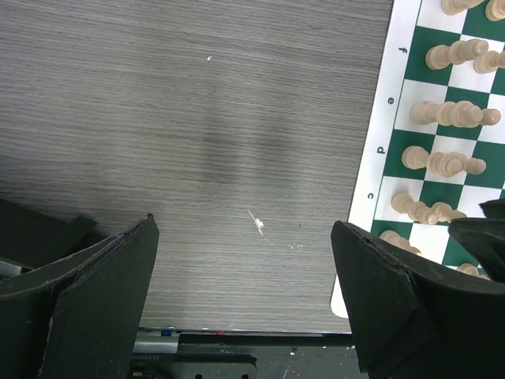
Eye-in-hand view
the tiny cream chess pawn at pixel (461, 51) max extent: 40 millimeters
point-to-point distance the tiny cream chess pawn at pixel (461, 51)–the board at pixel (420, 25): 41 millimeters
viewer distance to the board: 222 millimeters
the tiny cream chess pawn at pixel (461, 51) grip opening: 15 millimeters
